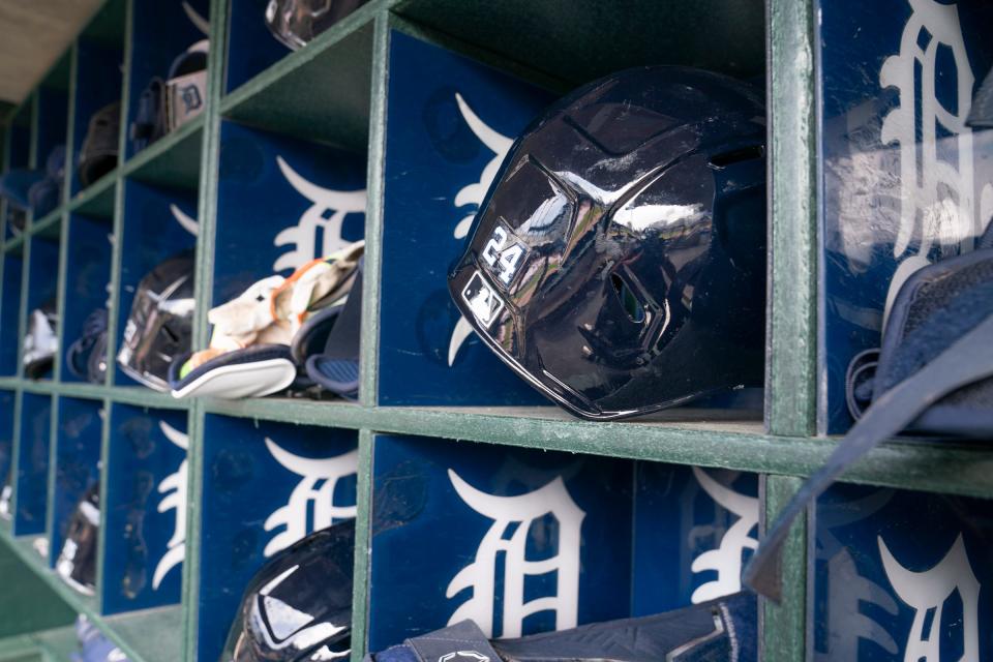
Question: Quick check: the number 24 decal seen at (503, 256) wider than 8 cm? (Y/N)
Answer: N

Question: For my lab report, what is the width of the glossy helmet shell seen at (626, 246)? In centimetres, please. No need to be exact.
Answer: 24 cm

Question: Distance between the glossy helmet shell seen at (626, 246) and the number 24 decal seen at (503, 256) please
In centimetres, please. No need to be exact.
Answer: 9 cm

